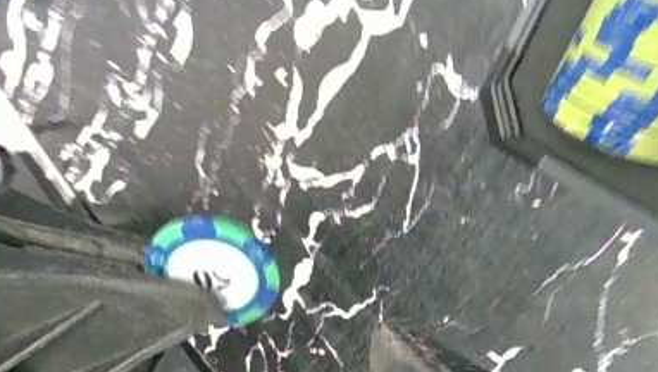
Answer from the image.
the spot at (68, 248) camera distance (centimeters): 21.9
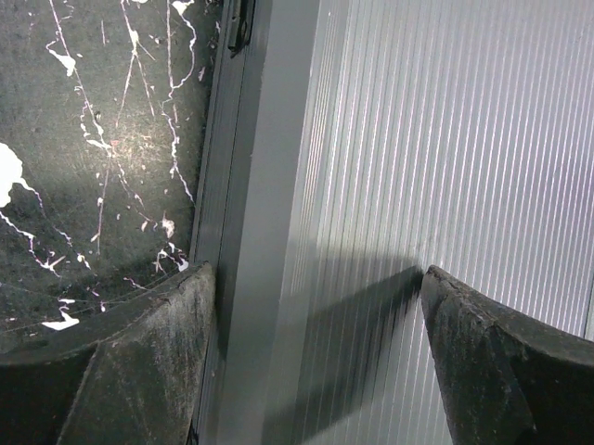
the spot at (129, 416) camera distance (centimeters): 8.1
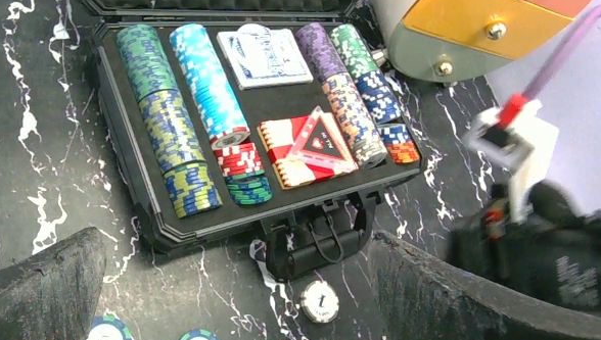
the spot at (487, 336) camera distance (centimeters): 8.3
